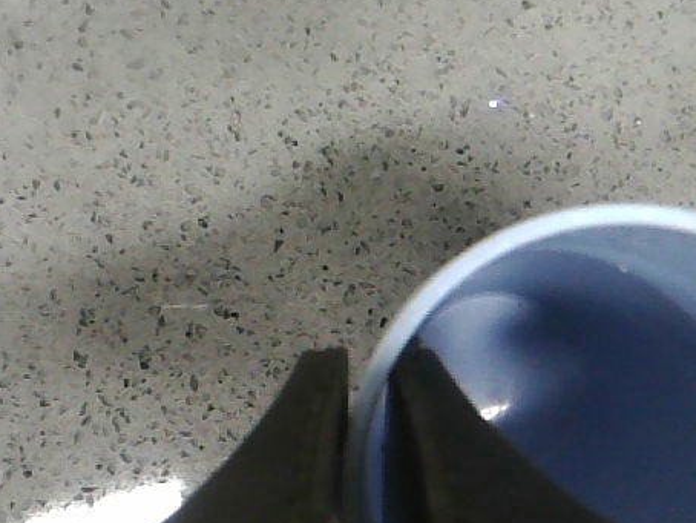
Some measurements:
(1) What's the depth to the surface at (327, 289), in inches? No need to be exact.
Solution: 8 in
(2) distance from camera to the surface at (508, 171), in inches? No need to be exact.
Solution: 8 in
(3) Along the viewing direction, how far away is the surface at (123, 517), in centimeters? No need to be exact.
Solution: 20 cm
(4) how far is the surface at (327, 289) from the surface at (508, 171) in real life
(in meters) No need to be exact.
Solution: 0.06 m
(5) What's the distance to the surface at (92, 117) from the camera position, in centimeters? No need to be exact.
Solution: 20 cm
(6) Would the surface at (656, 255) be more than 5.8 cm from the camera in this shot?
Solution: Yes
